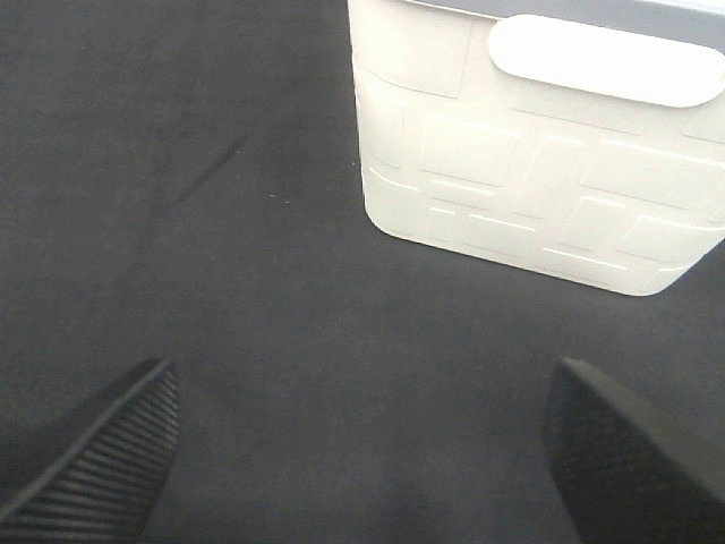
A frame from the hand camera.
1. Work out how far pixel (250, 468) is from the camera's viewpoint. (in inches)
12.0 in
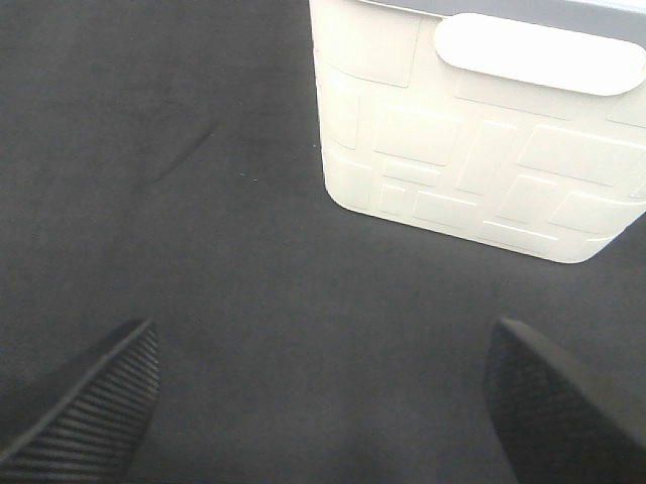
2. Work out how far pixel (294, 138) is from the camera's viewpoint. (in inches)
17.1 in
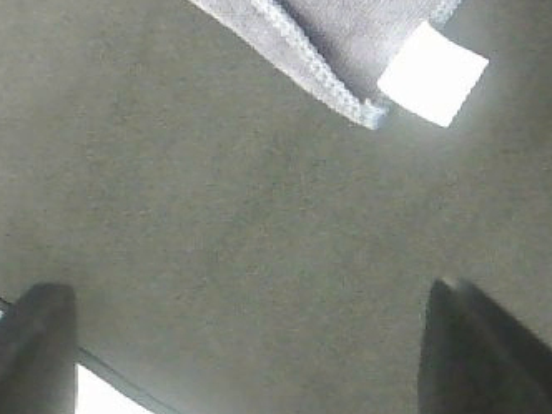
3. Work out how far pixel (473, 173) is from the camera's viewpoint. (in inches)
11.0 in
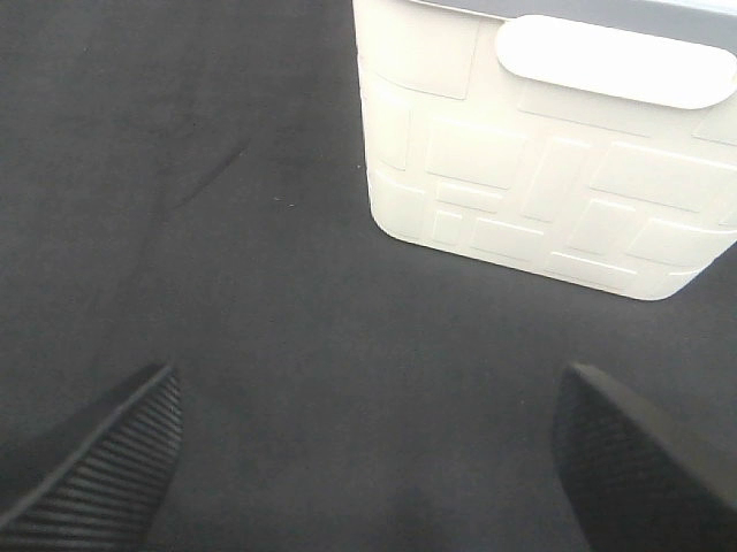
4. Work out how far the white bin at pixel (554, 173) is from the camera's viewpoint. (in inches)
11.4 in
